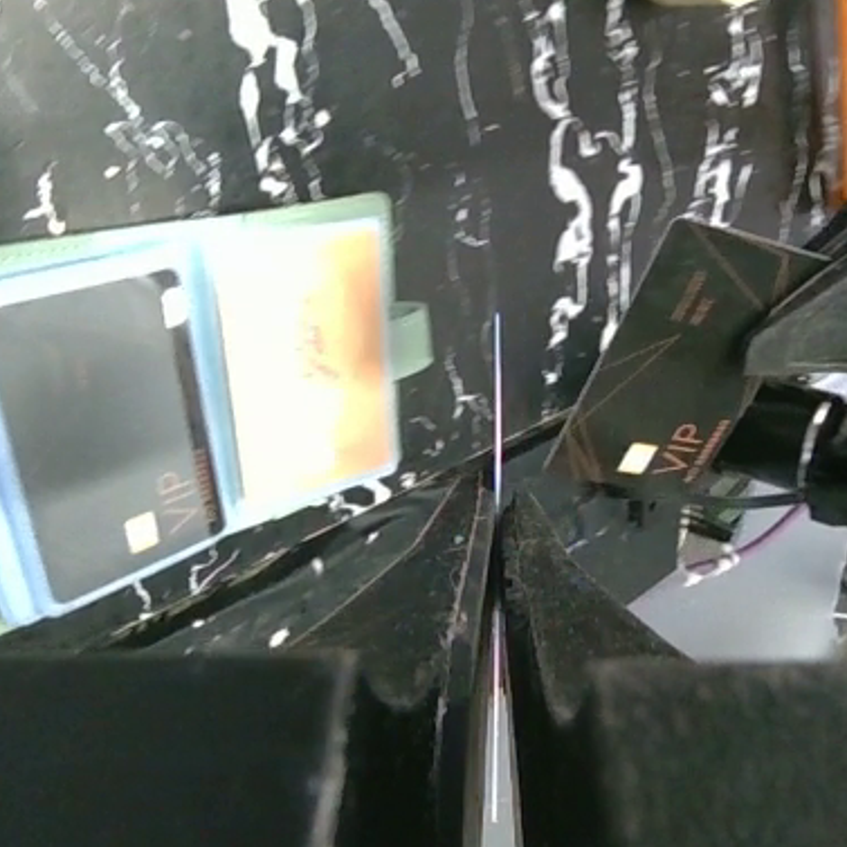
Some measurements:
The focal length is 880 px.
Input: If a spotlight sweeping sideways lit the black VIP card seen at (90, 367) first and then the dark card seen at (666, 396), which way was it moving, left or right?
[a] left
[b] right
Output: [b] right
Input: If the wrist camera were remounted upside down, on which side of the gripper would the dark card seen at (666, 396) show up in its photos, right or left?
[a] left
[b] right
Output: [a] left
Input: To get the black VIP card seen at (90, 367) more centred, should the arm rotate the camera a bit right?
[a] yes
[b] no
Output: [b] no
